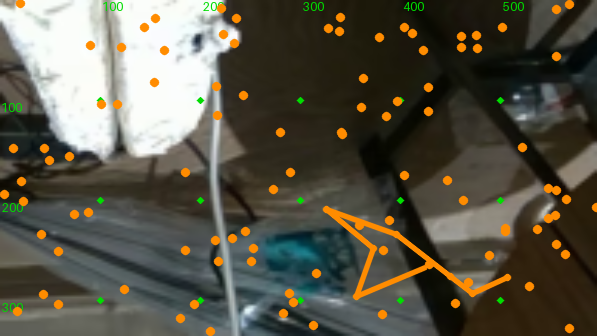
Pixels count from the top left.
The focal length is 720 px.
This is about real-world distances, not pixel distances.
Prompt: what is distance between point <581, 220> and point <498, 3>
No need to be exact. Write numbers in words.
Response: five hundred twenty millimetres

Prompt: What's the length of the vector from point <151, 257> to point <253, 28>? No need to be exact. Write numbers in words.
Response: two hundred seventy-six millimetres

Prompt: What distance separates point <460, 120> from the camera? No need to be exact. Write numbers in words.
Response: nine hundred thirteen millimetres

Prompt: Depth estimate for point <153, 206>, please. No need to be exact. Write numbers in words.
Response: eight hundred thirteen millimetres

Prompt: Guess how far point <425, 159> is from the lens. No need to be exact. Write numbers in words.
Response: nine hundred forty-two millimetres

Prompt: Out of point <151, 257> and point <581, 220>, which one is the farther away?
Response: point <151, 257>

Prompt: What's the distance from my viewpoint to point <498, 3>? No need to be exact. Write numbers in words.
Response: eight hundred forty-three millimetres

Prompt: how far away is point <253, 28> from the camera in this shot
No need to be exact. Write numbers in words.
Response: eight hundred seven millimetres

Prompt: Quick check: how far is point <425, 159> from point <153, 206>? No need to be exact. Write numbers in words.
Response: three hundred fifty millimetres

